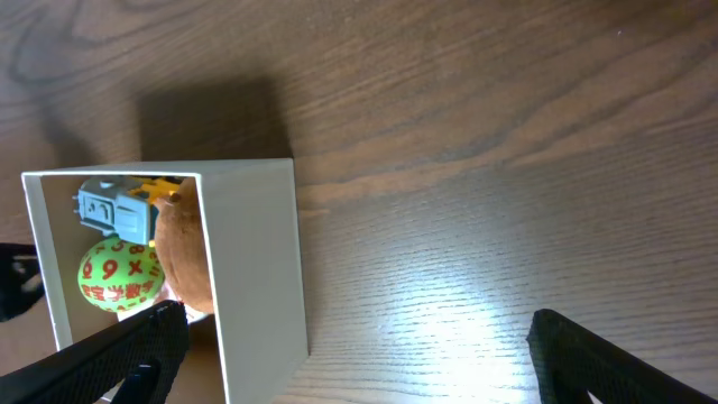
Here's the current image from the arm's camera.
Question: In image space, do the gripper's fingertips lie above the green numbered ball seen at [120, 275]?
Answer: No.

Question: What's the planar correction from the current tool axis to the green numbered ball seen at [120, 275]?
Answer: The gripper should go 19.0cm left and 10.4cm down.

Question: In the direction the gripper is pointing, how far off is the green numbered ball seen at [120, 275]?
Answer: That'd be 16.6cm.

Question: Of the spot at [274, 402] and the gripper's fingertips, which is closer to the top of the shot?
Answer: The gripper's fingertips are nearer the top of the shot than the spot at [274, 402].

